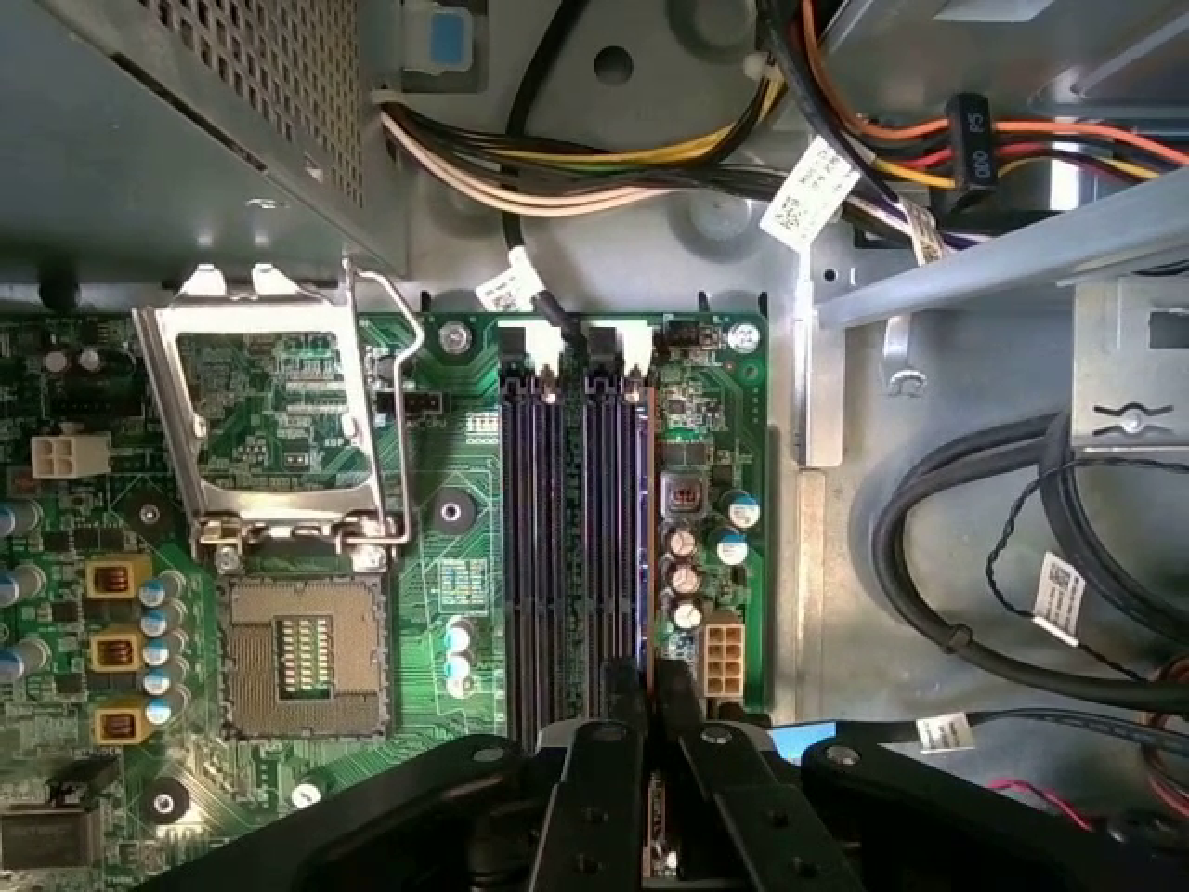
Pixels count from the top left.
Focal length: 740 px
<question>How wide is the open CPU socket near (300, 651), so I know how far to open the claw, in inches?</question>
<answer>1.6</answer>
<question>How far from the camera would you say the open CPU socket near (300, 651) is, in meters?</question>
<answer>0.185</answer>
